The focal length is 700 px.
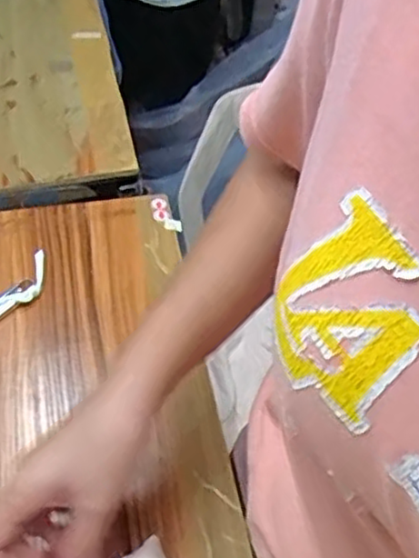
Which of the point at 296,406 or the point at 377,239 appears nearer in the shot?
the point at 377,239

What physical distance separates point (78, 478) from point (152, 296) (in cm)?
23.5

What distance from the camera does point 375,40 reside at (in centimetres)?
22.7

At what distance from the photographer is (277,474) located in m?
0.383

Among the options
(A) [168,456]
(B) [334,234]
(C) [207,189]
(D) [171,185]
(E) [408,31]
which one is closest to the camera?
(E) [408,31]

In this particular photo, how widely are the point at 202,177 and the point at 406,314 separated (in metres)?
0.761

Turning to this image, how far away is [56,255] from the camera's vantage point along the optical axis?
2.001 ft

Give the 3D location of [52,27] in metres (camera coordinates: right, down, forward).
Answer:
(-0.202, -0.322, 0.877)

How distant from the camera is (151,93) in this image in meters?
1.315

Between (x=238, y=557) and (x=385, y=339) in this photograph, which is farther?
(x=238, y=557)

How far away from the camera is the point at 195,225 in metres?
0.957

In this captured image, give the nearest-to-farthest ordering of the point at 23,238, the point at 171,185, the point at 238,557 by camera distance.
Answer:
the point at 238,557 < the point at 23,238 < the point at 171,185

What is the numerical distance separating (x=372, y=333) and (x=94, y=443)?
212mm

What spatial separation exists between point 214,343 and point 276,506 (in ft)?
0.342

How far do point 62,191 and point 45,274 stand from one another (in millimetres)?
108

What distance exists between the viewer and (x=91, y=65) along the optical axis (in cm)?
81.1

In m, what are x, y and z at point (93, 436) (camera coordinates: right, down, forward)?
(-0.066, 0.088, 0.390)

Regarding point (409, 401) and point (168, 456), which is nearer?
point (409, 401)

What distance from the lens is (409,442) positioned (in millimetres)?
221

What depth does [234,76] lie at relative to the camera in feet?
4.442

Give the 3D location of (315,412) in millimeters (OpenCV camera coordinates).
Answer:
(37, 46, 248)

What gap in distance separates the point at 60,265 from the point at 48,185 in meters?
0.100

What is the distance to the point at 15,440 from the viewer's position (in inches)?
19.59
